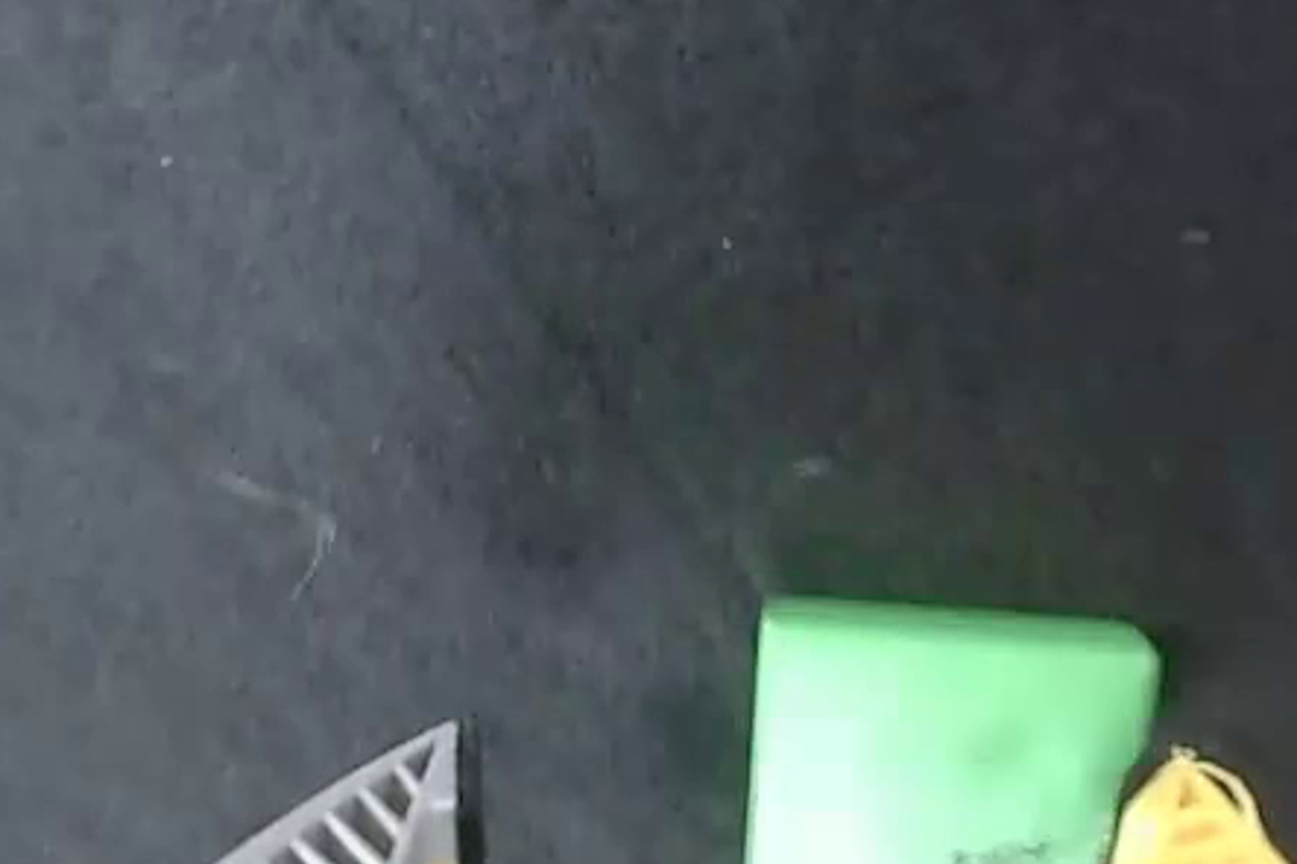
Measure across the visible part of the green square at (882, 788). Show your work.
True size ≈ 3.3 cm
Edges: (752, 775), (1114, 811)
Size in pixels = √((1114 - 752)² + (811 - 775)²) = 364 px
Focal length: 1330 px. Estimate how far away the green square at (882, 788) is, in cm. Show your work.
Depth = focal length · true size / size in pixels = 1330 · 3.3 / 364 = 12.1 cm
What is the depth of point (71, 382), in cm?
14.4
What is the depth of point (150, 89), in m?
0.133
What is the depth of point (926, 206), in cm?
11.4
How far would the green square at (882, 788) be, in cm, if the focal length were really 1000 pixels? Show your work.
Depth = focal length · true size / size in pixels = 1000 · 3.3 / 364 = 9.1 cm
